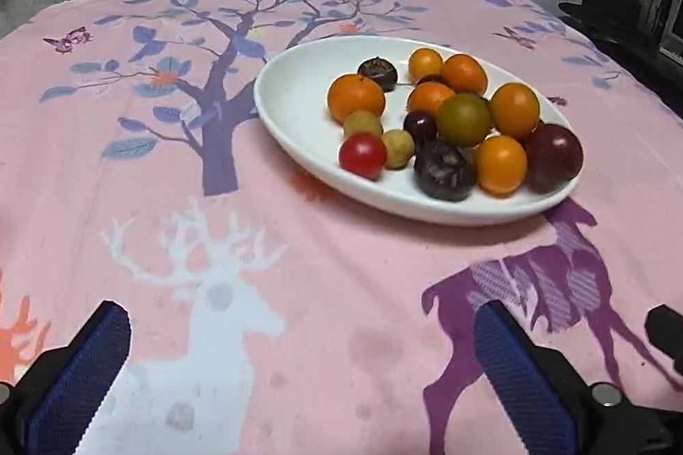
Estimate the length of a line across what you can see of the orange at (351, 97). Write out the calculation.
Actual size ≈ 4.3 cm
Endpoints: (327, 102), (383, 91)
Apparent size = √((383 − 327)² + (102 − 91)²) = 57 px
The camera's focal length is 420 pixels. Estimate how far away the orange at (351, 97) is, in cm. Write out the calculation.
Distance from the camera = focal length × actual size ÷ apparent size = 420 × 4.3 ÷ 57 = 31.7 cm
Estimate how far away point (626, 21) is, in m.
0.934
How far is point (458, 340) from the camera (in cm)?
19.1
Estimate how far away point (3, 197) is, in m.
0.249
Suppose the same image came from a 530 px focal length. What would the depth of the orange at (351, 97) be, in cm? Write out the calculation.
Distance from the camera = focal length × actual size ÷ apparent size = 530 × 4.3 ÷ 57 = 40.0 cm
